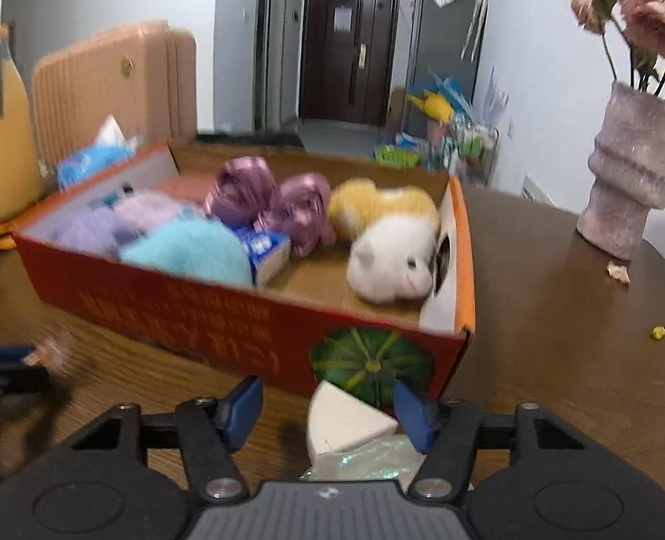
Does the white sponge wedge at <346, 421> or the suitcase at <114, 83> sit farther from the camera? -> the suitcase
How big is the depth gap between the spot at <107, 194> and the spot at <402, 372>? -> about 139 millimeters
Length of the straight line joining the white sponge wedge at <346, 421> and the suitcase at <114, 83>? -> about 555 millimeters
